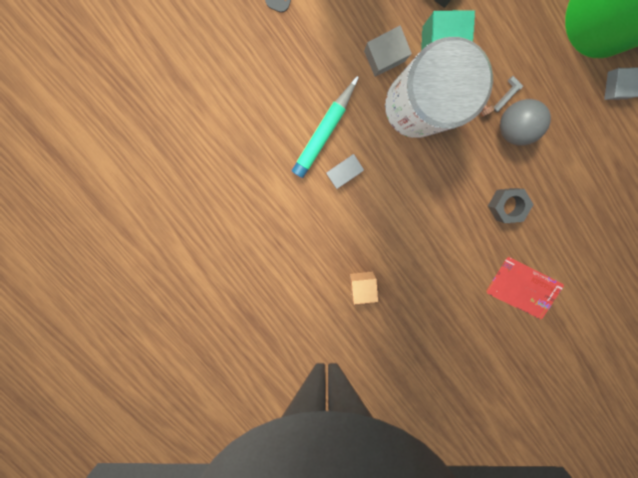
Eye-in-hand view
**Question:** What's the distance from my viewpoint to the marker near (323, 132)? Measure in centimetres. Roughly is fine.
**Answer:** The depth is 39 cm.

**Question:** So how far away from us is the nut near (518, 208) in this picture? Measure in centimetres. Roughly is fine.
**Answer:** Roughly 42 cm from the viewpoint.

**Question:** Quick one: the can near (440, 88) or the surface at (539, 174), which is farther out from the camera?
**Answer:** The surface at (539, 174) sits farther back.

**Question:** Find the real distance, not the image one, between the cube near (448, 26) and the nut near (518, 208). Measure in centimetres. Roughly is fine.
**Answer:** Approximately 22 cm.

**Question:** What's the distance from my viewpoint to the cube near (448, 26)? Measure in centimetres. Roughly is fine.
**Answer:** Estimated at 35 cm.

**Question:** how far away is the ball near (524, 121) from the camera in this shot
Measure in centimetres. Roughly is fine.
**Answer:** 36 cm or so.

